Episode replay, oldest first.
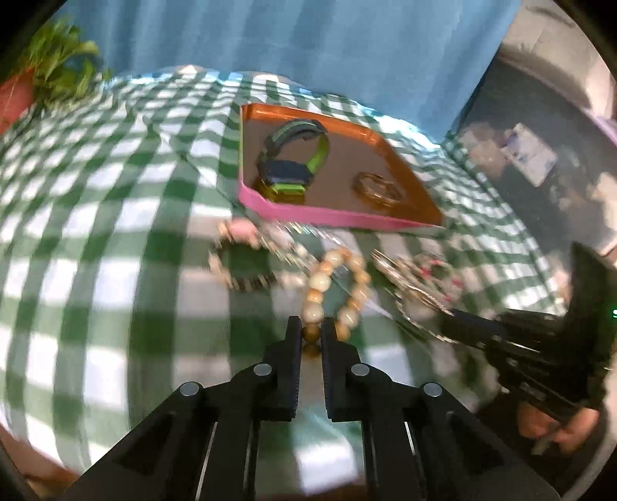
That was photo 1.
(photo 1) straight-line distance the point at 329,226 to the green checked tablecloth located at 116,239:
0.171 meters
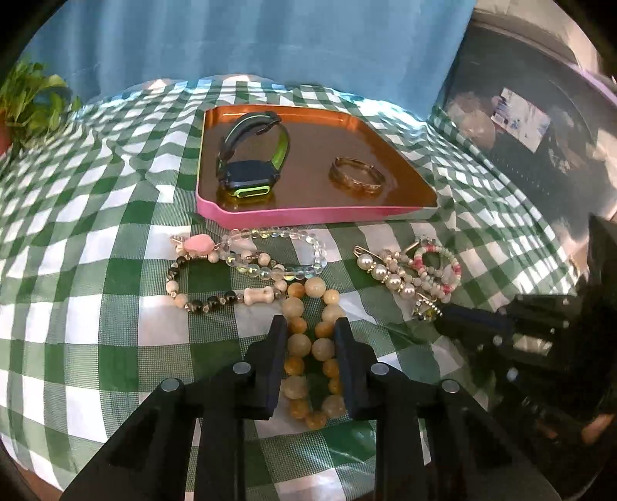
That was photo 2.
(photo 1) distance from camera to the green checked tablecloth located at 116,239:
0.123 meters
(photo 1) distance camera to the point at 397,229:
0.230 meters
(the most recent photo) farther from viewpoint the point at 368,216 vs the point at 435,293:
The point at 368,216
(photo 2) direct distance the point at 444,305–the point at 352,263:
0.077 meters
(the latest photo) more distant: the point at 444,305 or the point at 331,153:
The point at 331,153
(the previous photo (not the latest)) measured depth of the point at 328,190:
0.242 meters
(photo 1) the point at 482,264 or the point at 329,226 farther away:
The point at 482,264
